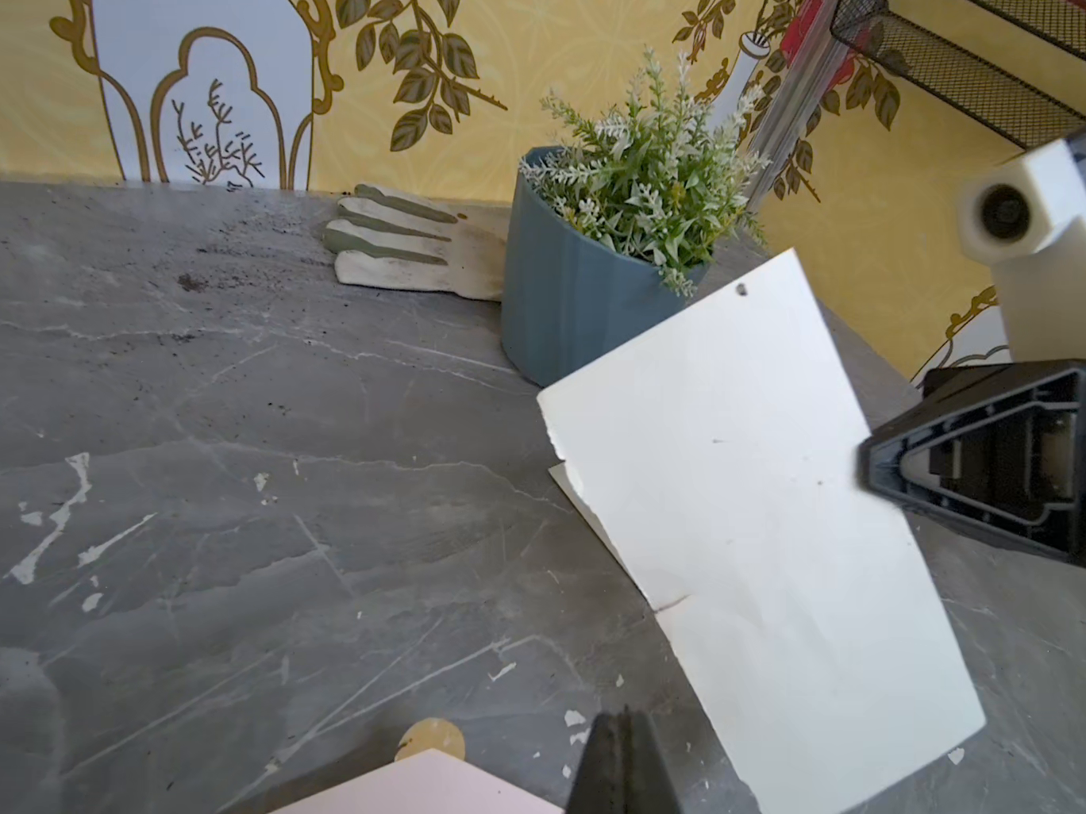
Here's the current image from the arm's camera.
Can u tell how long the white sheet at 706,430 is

In the real world, the longest dimension of the white sheet at 706,430 is about 17.6 centimetres.

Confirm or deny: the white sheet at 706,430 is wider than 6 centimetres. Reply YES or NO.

YES

